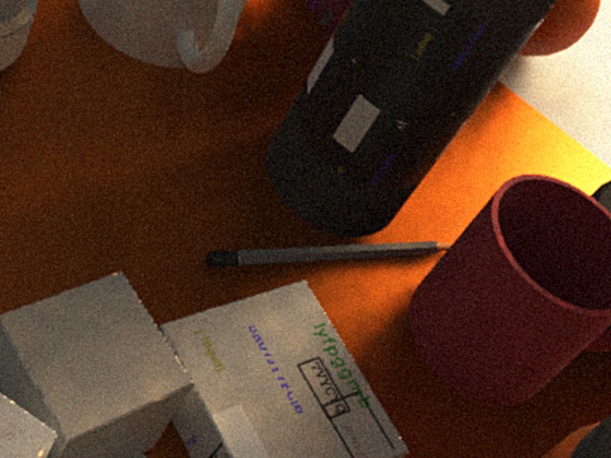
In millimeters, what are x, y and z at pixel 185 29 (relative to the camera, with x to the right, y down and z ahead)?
(-61, -102, 555)

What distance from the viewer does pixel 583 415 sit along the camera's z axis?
0.546 meters

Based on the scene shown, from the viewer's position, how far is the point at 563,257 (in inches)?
21.29

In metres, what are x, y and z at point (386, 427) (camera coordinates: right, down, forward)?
(0.033, 0.081, 0.459)

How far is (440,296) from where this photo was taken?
51.2 cm

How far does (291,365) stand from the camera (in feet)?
1.502

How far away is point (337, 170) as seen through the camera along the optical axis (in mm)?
520

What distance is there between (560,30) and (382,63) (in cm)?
23.7

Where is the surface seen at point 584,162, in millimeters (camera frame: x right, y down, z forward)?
(171, -40, 670)

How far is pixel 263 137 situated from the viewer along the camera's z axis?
573 millimetres

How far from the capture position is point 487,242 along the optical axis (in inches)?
18.95

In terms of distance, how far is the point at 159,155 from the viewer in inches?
21.12

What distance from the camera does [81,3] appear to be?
575 mm
